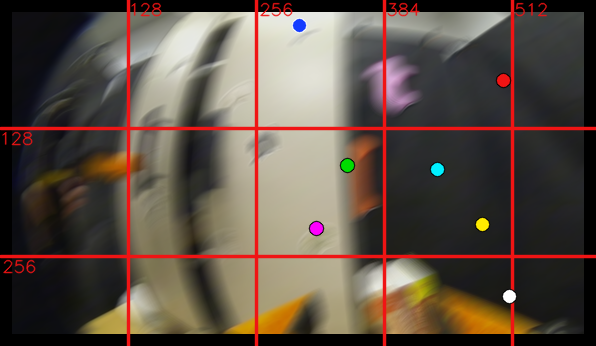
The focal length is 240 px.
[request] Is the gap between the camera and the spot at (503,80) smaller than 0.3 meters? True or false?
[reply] False.
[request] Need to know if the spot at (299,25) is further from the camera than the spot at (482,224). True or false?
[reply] False.
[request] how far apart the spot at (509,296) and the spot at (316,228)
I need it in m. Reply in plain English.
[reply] They're about 0.905 meters apart.
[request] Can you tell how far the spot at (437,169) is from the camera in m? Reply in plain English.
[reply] I'd estimate 0.822 meters.
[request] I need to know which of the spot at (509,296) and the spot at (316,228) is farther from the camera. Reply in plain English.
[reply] The spot at (509,296) is the farther one.
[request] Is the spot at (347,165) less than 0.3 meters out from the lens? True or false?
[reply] False.
